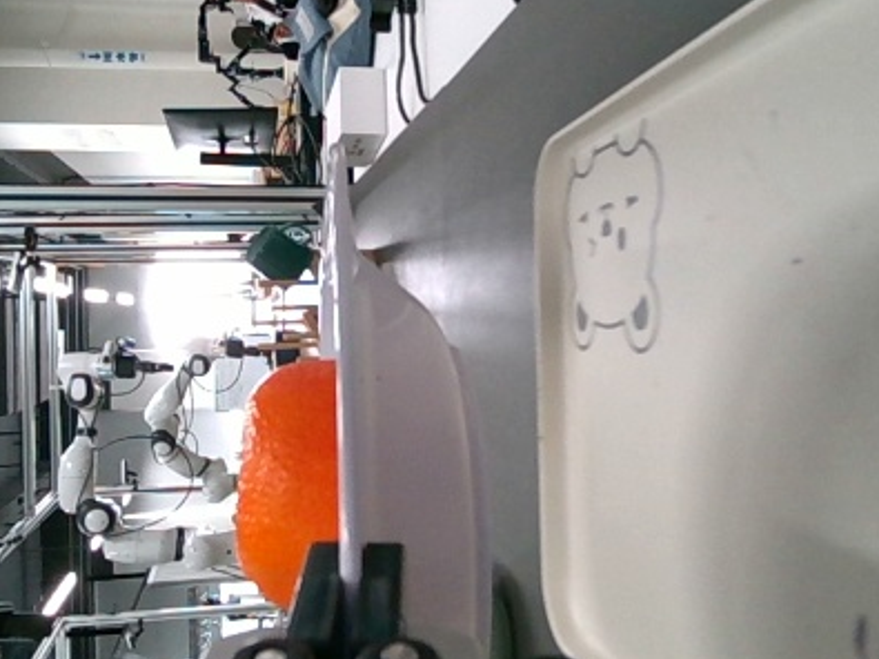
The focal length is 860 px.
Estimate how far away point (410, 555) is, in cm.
16.2
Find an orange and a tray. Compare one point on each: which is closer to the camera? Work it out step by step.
Orange: pixel (290, 477), depth ≈ 19.4 cm
Tray: pixel (835, 323), depth ≈ 24.5 cm
Comparison: 19.4 < 24.5
Closer: orange
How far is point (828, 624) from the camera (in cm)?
24.9
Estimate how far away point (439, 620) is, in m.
0.16
